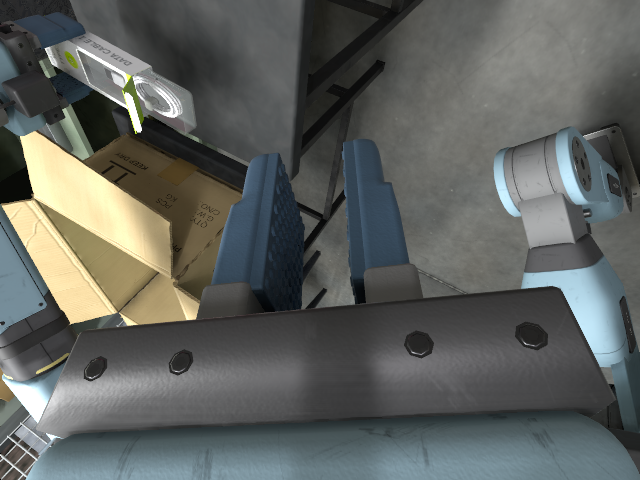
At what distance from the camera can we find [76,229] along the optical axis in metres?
0.732

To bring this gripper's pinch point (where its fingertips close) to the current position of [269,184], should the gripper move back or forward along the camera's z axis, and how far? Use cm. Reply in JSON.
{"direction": "back", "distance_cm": 2.3}

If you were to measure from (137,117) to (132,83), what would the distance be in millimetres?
33

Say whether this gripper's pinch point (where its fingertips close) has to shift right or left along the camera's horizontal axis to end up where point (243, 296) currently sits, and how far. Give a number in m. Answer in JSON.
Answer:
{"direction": "left", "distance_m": 0.018}

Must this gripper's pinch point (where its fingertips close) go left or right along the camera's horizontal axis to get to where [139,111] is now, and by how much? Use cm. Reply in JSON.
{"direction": "left", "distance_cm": 19.8}

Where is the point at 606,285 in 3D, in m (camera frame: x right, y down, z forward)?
(0.443, 0.070, 0.562)

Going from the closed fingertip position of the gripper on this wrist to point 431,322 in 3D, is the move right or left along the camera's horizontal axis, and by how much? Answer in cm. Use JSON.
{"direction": "right", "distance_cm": 1.9}

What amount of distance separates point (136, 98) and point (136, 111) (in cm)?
2.3

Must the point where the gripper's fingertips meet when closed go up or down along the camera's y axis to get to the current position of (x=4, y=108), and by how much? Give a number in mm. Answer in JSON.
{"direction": "up", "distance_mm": 113}

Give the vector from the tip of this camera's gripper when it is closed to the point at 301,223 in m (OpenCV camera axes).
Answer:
(-0.008, 0.012, 0.009)

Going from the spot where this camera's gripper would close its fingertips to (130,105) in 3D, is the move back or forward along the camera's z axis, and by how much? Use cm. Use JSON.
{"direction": "forward", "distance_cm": 23.9}

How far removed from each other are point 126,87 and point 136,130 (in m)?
0.048

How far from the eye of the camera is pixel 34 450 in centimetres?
127.3

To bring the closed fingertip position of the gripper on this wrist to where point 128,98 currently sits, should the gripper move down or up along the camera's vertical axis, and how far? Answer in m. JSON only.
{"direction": "up", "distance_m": 0.123}

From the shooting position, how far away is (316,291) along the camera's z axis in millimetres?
2259

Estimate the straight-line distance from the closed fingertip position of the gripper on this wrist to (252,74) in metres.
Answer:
0.372

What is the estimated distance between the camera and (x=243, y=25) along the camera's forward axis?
0.403m

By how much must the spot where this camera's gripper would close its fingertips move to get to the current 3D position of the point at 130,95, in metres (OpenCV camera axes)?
(-0.188, -0.125, 0.230)

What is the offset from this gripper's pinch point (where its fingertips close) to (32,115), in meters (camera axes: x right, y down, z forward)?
(-0.293, -0.109, 0.240)

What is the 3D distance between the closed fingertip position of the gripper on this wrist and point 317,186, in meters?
1.488
